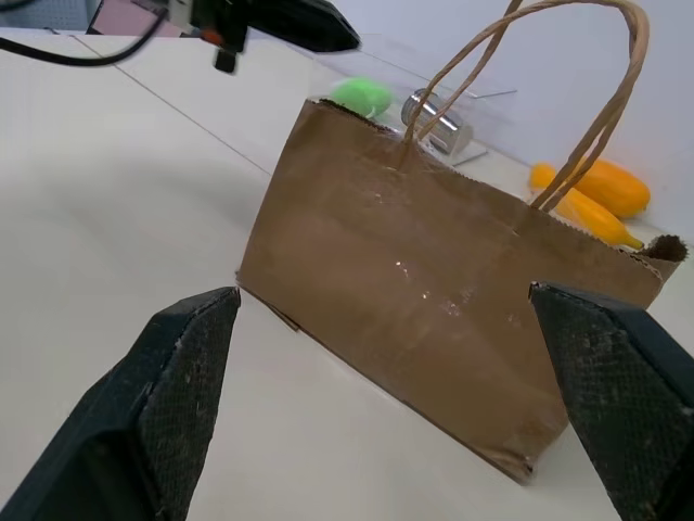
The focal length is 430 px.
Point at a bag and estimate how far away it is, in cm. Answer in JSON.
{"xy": [398, 259], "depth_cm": 24.0}
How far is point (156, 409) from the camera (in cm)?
6.1
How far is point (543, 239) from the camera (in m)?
0.203
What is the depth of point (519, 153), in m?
0.663
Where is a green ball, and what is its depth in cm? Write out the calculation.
Pixel: (364, 97)
Edges: (339, 83), (387, 107)
Size in the image = sqrt((387 - 339)^2 + (107 - 83)^2) = 54 px
Real size ≈ 7.8 cm
Distance = focal length * real size / size in the image = 430 * 7.8 / 54 = 62.1 cm
